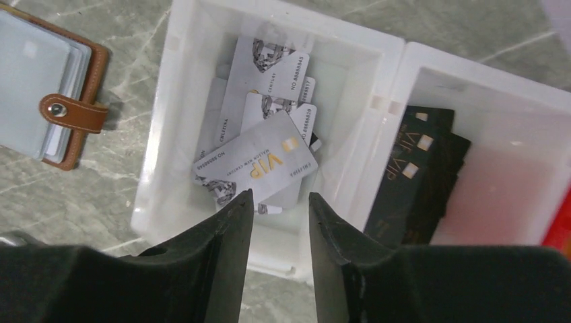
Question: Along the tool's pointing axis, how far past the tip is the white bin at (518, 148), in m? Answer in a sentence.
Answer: The approach depth from the fingertips to the white bin at (518, 148) is about 0.054 m.

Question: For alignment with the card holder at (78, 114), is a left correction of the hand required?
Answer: Yep

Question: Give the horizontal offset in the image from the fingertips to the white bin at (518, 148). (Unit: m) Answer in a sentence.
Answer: The arm's lateral step to align the jaws with the white bin at (518, 148) is 0.163 m right.

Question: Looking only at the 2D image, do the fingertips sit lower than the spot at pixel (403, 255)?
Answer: Nope.

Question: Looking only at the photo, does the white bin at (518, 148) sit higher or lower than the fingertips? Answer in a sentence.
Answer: In the photo, the white bin at (518, 148) appears higher than the fingertips.

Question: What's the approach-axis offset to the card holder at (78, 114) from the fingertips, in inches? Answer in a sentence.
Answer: Only counting the approach direction, the card holder at (78, 114) is forward of the fingertip plane by 3.0 in.

